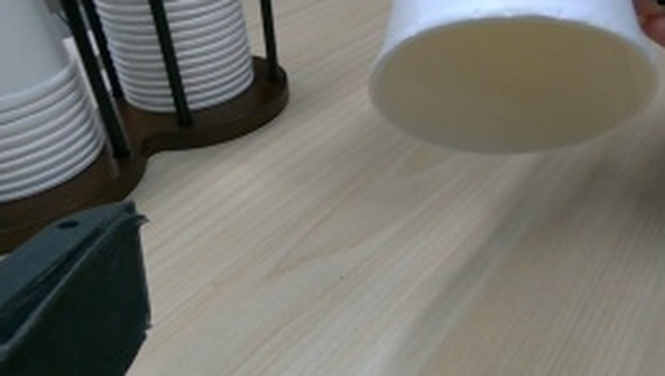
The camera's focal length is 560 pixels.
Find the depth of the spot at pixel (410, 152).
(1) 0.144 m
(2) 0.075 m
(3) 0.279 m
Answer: 3
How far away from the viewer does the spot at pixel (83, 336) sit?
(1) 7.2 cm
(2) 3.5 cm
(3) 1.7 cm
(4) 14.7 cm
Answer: 1
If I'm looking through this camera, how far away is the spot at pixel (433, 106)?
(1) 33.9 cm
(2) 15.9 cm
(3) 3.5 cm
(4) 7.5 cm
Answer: 2
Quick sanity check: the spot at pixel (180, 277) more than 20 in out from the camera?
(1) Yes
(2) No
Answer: 2
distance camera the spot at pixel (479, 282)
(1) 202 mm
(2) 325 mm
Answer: 1
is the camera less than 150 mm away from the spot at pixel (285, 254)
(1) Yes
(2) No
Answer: 2
